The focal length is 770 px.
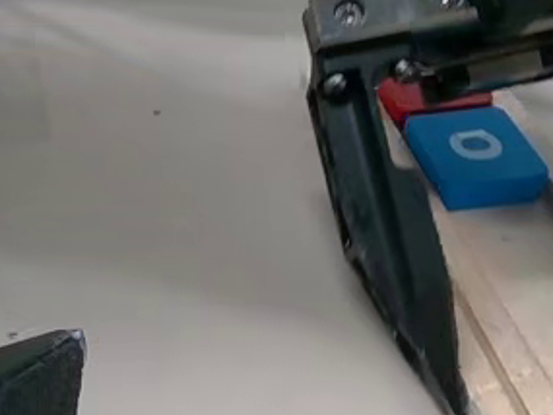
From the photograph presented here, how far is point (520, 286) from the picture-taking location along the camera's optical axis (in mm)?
179

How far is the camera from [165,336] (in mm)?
165

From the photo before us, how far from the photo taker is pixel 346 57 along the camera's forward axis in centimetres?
15.4

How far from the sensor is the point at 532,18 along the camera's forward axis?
5.95 inches

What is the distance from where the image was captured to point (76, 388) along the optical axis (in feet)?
0.317

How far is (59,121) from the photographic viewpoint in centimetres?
22.4

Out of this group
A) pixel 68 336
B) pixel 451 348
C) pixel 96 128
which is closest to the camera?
pixel 68 336

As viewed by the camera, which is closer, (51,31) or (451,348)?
(451,348)

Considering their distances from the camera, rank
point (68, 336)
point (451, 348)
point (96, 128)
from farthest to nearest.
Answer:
point (96, 128)
point (451, 348)
point (68, 336)

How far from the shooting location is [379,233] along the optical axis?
15.0cm

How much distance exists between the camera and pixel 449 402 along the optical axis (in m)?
0.149

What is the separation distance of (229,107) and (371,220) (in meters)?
0.093

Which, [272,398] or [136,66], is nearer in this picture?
[272,398]

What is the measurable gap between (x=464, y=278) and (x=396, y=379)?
3.6cm

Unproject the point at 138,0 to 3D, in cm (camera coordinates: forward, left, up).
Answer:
(27.8, 4.9, 7.3)

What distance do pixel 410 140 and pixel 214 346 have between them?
0.085m

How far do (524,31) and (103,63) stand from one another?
0.138 meters

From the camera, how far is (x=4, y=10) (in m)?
0.269

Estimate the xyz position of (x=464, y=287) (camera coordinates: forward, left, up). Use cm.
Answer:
(17.8, -4.4, -1.9)

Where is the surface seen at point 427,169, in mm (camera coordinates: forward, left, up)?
(204, -40, 10)

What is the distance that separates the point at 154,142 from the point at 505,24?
0.104 m

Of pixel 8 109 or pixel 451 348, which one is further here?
pixel 8 109
